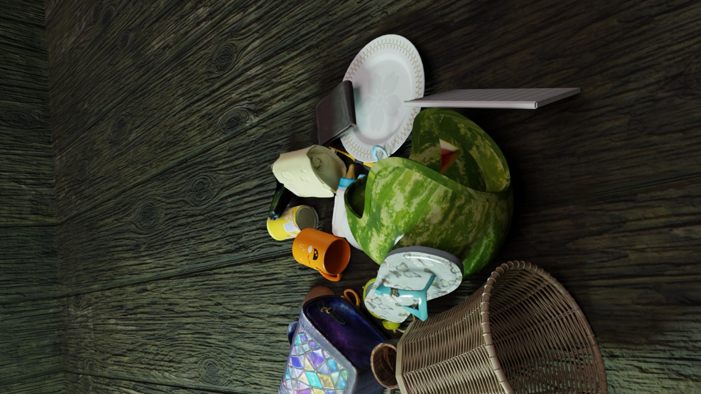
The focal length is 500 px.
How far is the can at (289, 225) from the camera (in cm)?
110.8
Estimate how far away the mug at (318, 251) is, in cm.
104.2
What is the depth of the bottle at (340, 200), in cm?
100.2
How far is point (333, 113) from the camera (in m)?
1.004
